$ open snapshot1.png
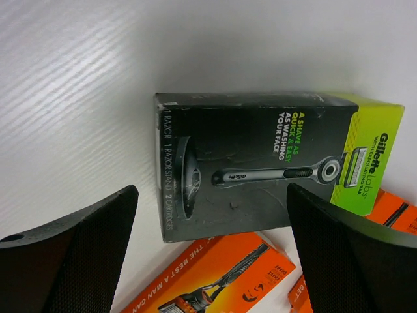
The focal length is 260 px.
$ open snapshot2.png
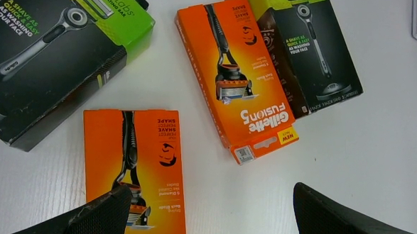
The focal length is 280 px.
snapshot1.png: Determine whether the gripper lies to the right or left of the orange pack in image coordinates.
left
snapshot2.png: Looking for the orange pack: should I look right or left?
left
